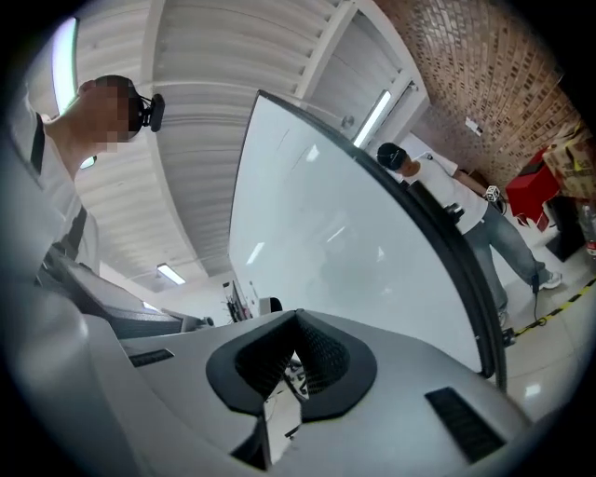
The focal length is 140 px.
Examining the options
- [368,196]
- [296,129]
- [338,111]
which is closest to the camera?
[368,196]

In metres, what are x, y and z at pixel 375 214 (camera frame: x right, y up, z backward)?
(0.136, 0.038, -0.220)

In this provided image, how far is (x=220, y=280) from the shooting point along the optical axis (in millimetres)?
4045

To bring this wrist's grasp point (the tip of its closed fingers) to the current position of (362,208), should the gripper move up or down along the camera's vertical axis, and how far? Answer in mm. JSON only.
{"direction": "up", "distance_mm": 105}

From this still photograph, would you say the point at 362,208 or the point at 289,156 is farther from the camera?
the point at 289,156

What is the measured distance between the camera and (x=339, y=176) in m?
0.261

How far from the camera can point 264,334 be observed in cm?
7.3

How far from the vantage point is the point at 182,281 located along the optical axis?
338.8 cm

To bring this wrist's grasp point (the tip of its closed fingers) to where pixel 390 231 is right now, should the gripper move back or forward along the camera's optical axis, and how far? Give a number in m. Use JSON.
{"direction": "forward", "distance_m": 0.099}

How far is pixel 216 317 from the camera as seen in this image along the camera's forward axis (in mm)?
3294

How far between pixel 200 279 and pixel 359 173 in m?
5.064

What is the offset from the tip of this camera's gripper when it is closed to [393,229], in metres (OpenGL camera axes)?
(0.165, 0.065, -0.095)

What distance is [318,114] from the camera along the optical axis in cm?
188.9

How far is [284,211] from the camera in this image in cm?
43.2

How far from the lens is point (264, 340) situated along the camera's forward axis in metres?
0.071

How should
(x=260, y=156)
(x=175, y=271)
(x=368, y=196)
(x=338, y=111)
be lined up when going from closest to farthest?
1. (x=368, y=196)
2. (x=260, y=156)
3. (x=338, y=111)
4. (x=175, y=271)

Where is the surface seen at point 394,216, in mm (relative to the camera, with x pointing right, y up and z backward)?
(157, 32, -197)

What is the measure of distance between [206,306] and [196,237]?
213.3cm

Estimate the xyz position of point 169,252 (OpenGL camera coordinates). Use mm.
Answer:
(-2805, -338, -2475)

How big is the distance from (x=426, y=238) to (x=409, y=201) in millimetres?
62

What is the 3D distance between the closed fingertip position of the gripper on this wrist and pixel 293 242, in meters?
0.318

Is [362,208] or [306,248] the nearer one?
[362,208]

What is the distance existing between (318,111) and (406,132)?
7.138ft

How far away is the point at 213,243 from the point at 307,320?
372.4cm

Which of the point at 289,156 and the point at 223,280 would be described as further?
the point at 223,280

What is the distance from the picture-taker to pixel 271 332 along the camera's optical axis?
7.8cm

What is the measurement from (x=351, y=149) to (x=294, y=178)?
17.0cm
